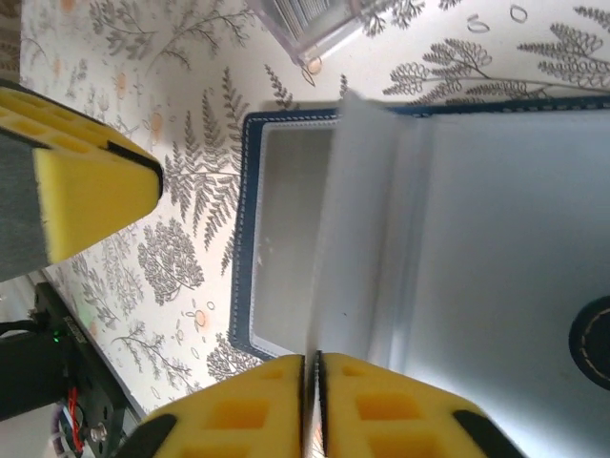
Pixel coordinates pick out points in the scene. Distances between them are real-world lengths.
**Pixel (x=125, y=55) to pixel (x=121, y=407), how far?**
approx 25.4 centimetres

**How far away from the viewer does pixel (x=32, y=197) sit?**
10.3 centimetres, roughly.

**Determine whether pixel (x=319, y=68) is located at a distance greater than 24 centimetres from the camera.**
nope

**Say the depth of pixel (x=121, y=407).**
It's roughly 27.7 centimetres from the lens.

